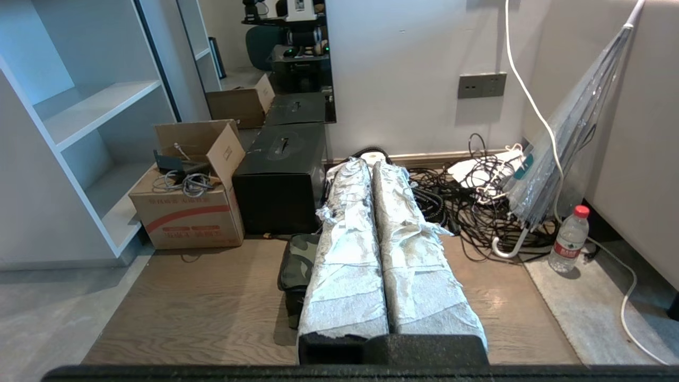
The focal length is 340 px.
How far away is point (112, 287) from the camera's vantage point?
1056 millimetres

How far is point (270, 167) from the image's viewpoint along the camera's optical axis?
1092 mm

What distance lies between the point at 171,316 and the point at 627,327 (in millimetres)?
1184

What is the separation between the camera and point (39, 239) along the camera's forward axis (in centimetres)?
96.7

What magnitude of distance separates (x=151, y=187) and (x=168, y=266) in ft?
0.87

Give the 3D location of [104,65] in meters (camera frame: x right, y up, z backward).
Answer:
(-0.874, 0.473, -1.247)

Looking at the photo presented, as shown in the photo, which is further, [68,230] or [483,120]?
[483,120]

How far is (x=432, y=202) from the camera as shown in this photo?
1.21m

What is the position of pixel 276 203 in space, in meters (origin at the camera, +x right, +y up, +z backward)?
(-0.212, -0.032, -1.120)

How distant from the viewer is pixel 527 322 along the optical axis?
86.2 centimetres

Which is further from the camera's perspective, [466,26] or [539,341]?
[466,26]

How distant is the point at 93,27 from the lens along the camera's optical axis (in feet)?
3.85

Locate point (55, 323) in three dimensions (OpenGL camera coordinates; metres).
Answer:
(-0.805, -0.366, -0.955)

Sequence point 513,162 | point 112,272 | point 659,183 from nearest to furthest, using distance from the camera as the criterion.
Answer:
point 659,183 < point 112,272 < point 513,162

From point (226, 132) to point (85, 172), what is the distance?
0.67m

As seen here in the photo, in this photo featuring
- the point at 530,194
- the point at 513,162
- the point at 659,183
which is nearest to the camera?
the point at 659,183

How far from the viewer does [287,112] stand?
1472 millimetres

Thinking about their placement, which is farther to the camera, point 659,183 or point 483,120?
point 483,120

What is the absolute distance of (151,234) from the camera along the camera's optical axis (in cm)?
113.5

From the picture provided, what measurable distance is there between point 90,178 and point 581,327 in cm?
172.6

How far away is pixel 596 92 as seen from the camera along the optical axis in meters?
0.84

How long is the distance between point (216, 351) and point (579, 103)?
110.9 centimetres

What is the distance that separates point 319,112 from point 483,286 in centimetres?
91.5
